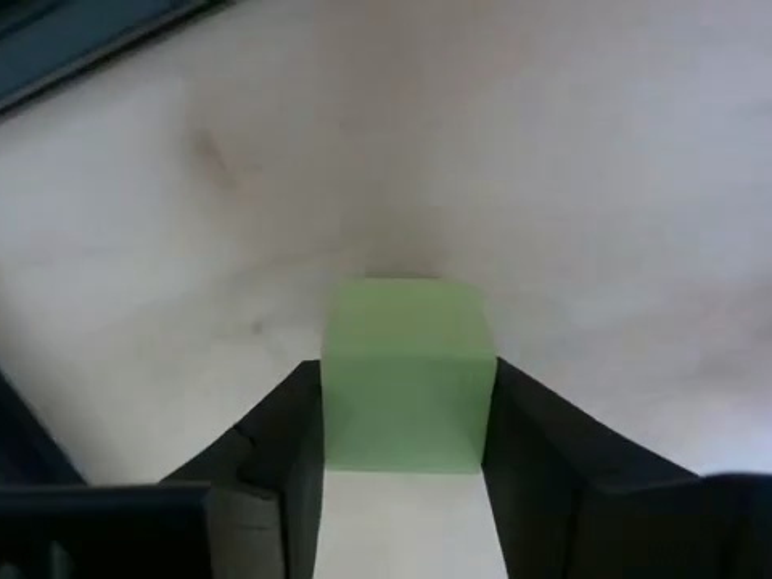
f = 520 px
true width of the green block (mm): 30
